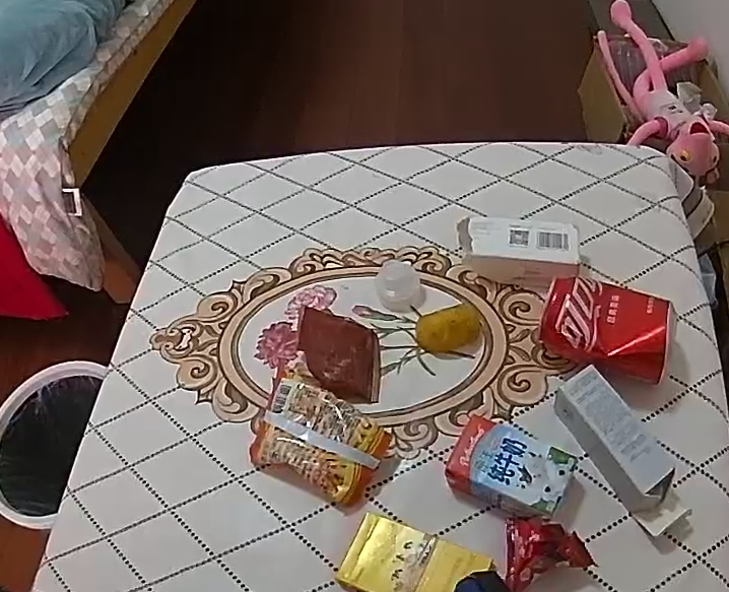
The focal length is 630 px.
The estimated depth of the spot at (334, 344) from the camera is 0.51m.
The spot at (38, 390) appears at a camera distance of 0.80m.
The distance from the spot at (475, 276) to the spot at (604, 200) is 0.16m.
distance from the spot at (334, 344) to the spot at (41, 144) is roughly 0.65m
